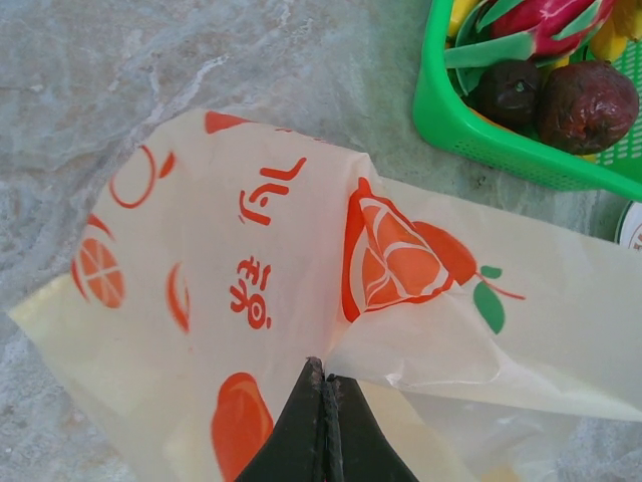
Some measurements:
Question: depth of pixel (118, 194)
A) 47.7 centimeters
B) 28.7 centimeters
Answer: B

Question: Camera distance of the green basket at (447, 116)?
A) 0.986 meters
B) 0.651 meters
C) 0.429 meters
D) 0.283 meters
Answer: D

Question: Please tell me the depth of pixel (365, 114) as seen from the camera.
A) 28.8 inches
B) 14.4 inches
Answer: B

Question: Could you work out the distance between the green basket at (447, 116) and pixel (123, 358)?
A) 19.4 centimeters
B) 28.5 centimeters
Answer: B

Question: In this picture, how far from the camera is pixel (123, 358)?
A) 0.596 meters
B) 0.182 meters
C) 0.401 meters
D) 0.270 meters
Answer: D

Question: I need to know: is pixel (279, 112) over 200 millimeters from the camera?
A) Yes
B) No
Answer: A

